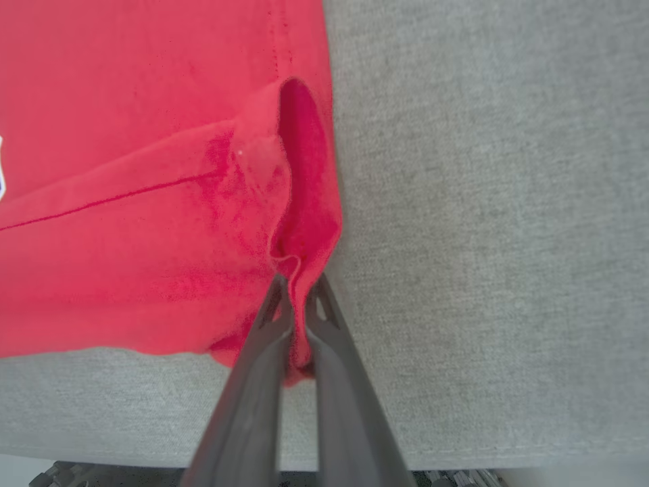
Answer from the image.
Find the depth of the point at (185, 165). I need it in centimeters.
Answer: About 11.9 centimeters.
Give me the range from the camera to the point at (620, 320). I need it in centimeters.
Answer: About 10.3 centimeters.
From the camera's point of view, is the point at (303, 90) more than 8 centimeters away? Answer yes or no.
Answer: Yes.
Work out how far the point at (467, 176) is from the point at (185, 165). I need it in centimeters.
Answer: About 9.5 centimeters.
